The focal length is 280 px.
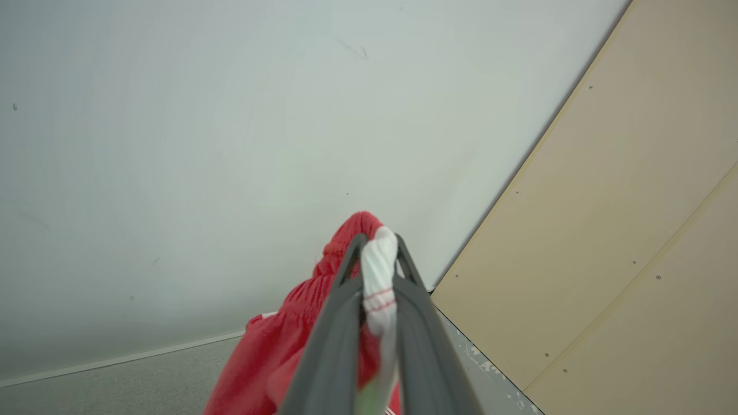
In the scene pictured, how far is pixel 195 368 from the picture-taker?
0.395 meters

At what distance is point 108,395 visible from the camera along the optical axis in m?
0.317

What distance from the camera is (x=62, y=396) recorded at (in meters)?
0.294

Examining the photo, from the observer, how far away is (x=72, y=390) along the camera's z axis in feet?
0.998

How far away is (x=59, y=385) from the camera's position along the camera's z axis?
30.2cm
